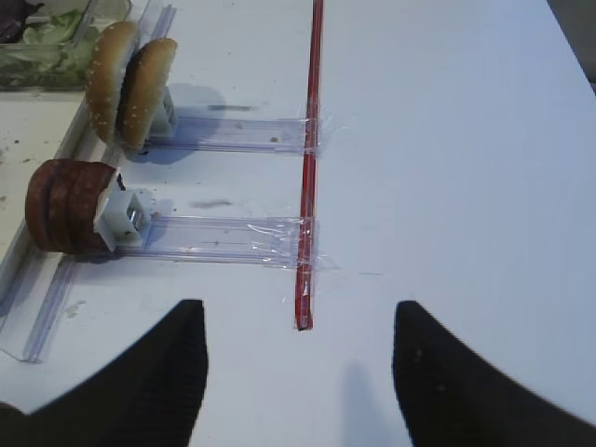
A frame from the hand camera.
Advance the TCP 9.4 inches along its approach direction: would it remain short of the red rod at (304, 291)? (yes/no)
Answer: No.
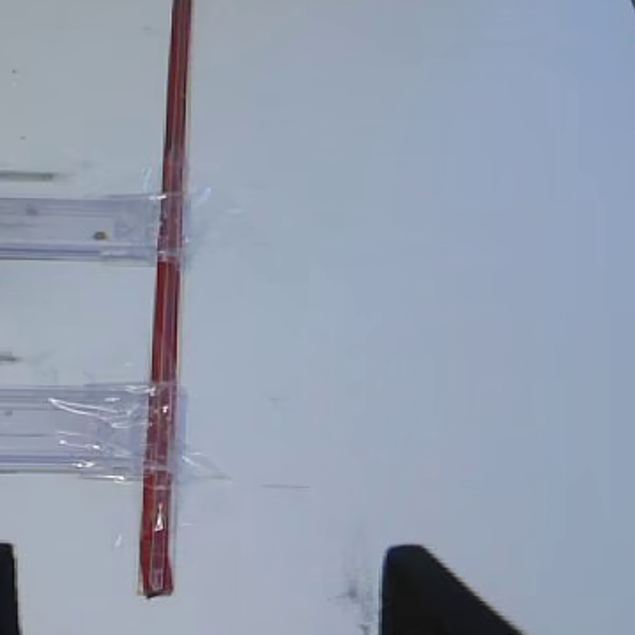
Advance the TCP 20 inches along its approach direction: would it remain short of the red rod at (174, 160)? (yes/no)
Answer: No.
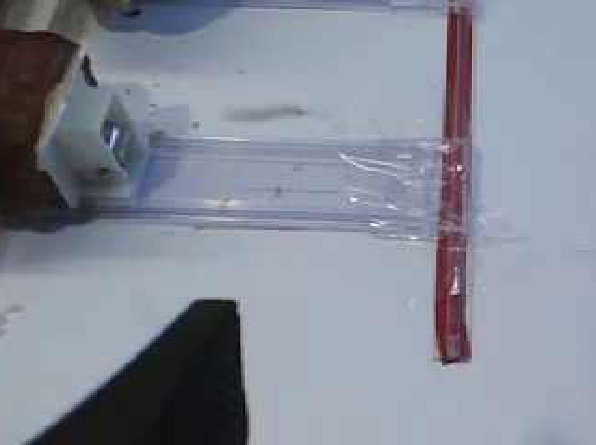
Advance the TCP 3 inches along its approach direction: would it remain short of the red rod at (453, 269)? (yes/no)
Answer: Yes.
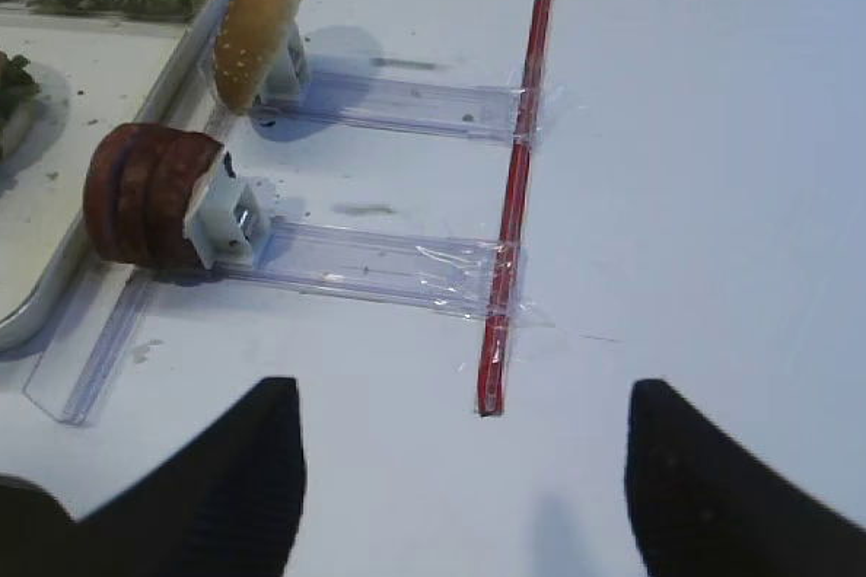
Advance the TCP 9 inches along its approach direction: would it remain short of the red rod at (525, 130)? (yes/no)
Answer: Yes.
